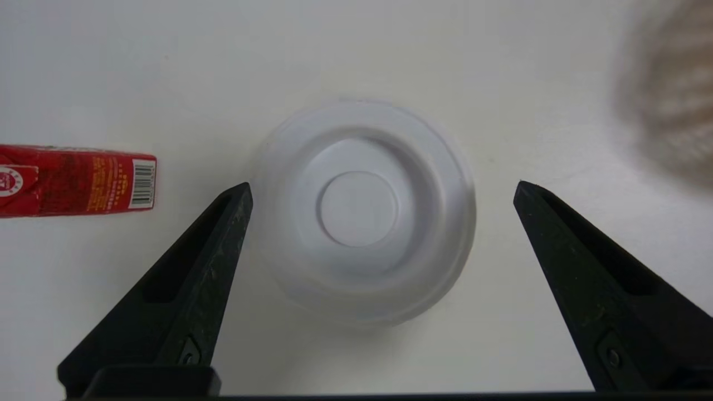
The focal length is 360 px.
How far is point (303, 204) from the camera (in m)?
0.193
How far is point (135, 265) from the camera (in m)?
0.227
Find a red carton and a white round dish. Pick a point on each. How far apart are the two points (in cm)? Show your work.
Red carton: pixel (76, 179), depth ≈ 16.6 cm
White round dish: pixel (359, 208), depth ≈ 18.6 cm
Difference across the image ≈ 13.3 cm
Depth difference = 18.6 − 16.6 = 2.0 cm
Straight-line distance = √(difference across the image² + depth difference²) = √(13.3² + 2.0²) = 13.4 cm
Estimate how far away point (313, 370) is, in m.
0.206
